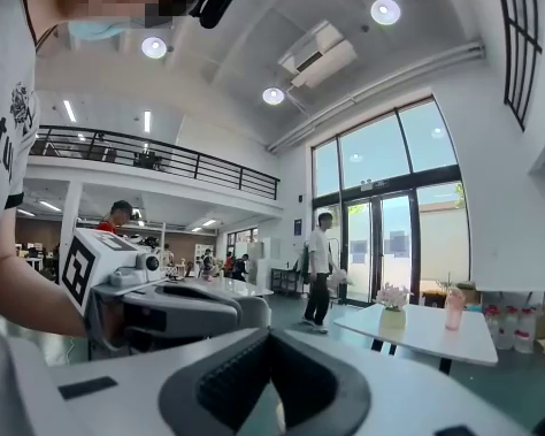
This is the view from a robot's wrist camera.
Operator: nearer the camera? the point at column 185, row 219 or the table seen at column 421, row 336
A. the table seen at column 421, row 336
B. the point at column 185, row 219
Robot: A. the table seen at column 421, row 336
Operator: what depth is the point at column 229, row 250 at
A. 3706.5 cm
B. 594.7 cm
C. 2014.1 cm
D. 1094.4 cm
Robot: B. 594.7 cm
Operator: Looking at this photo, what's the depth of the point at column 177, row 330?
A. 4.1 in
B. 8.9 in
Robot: A. 4.1 in
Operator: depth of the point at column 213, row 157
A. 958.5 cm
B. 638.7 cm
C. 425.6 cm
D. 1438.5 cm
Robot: C. 425.6 cm
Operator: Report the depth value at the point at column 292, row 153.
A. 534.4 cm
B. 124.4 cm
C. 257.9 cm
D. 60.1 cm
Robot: A. 534.4 cm
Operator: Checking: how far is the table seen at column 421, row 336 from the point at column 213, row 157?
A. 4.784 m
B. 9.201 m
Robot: A. 4.784 m
